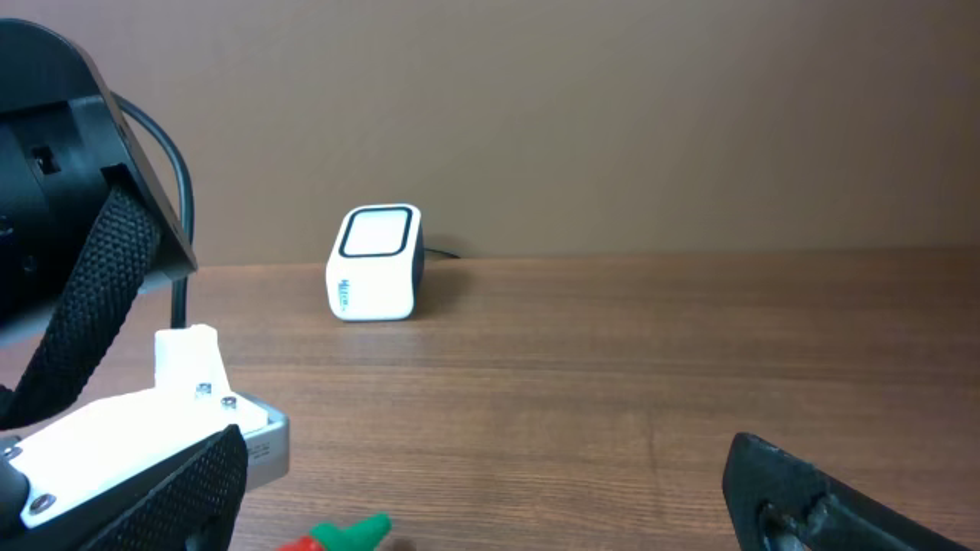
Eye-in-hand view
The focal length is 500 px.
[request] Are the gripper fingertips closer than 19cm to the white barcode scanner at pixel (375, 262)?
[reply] No
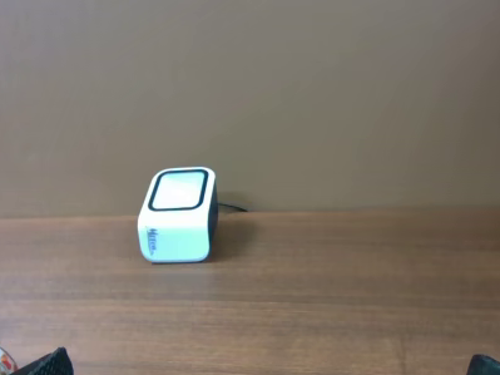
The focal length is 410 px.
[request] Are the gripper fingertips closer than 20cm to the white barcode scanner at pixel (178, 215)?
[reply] No
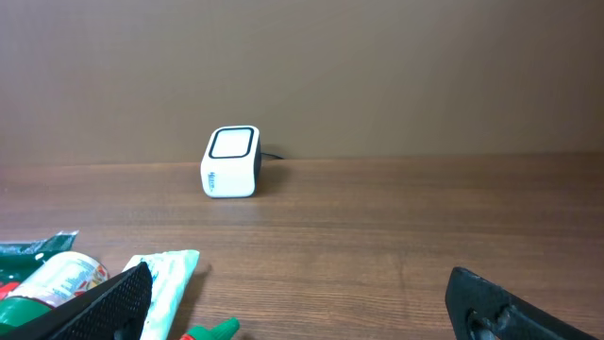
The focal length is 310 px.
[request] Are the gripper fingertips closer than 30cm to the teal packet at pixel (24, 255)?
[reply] No
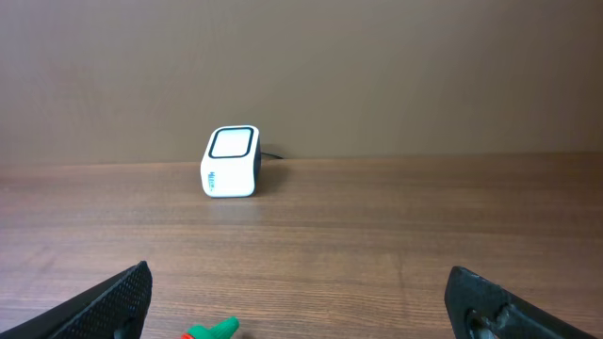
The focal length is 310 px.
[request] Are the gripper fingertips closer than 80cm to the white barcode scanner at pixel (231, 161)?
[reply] Yes
